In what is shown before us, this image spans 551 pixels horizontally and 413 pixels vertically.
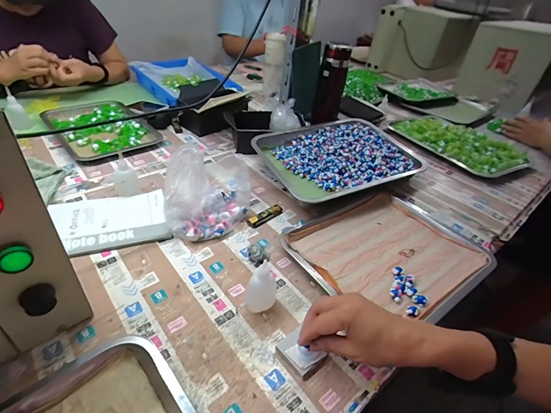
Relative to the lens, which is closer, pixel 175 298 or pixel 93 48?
pixel 175 298

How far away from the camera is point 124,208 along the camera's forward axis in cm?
57.6

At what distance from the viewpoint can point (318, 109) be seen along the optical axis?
2.738 feet

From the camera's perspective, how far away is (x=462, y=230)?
1.937ft

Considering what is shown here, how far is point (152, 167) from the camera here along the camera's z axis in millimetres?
707

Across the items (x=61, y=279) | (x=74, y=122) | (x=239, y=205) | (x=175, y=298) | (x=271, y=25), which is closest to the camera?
(x=61, y=279)

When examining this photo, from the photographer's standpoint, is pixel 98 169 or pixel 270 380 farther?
pixel 98 169

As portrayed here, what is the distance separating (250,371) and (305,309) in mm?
119

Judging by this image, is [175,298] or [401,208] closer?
[175,298]

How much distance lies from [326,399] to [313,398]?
0.60 inches

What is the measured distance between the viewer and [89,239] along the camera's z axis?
1.655ft

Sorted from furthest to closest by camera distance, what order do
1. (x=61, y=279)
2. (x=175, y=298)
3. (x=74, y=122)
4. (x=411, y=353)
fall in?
1. (x=74, y=122)
2. (x=175, y=298)
3. (x=61, y=279)
4. (x=411, y=353)

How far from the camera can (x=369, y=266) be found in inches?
20.65

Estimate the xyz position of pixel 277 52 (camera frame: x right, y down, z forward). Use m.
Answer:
(0.006, -0.443, 0.894)

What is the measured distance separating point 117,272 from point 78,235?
10.5cm

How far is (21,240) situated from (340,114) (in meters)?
0.729

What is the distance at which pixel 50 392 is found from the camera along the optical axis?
1.082 ft

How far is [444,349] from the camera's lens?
1.036 feet

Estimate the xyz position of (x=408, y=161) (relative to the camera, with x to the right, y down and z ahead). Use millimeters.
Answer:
(291, -98, 677)

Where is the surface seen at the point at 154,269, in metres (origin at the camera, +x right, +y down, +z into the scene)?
(-0.188, 0.098, 0.481)

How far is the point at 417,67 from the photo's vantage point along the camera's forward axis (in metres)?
1.067

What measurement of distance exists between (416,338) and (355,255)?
0.228m

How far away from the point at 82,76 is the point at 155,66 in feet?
0.832
